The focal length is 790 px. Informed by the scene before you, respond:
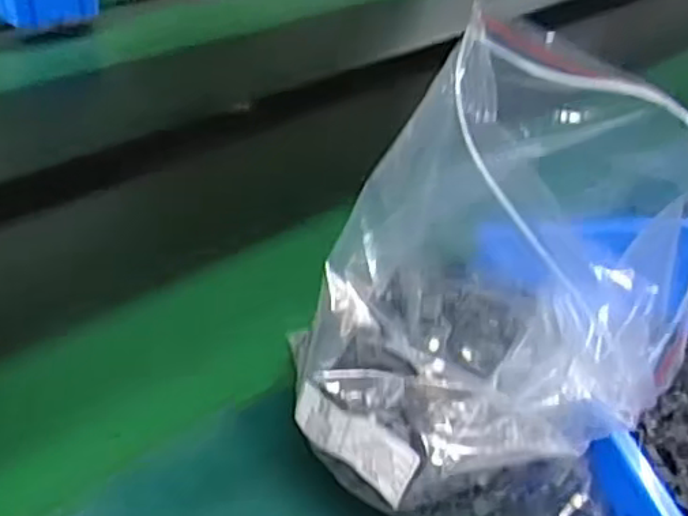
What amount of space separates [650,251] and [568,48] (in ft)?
2.85

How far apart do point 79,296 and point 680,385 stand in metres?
0.46

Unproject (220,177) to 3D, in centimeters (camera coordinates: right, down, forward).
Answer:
(-11.3, -7.3, 70.3)

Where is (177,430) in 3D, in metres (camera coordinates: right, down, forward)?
(-0.102, 0.106, 0.476)

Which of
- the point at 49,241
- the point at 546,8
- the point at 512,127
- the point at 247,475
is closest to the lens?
the point at 512,127

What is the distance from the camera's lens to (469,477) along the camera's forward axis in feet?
1.33

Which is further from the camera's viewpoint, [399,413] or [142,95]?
[142,95]

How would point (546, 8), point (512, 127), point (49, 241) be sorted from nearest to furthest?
point (512, 127), point (49, 241), point (546, 8)

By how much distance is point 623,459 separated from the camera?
0.45 m

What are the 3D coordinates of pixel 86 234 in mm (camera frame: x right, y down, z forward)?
(-230, -21, 684)

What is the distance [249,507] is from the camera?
0.45 m

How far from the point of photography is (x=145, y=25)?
1011 mm

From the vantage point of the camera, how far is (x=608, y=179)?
1.367 ft

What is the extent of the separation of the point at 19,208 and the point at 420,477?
46.9 centimetres

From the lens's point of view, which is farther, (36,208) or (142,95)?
(142,95)

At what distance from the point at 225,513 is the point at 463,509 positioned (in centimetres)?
13.1

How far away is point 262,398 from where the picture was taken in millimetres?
504

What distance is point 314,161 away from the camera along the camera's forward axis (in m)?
0.69

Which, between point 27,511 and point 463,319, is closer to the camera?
point 27,511

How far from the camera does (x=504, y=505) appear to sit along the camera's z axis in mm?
418

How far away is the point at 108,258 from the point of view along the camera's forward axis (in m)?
0.67

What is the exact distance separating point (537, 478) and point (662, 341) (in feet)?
0.32

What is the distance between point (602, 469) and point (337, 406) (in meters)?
0.17
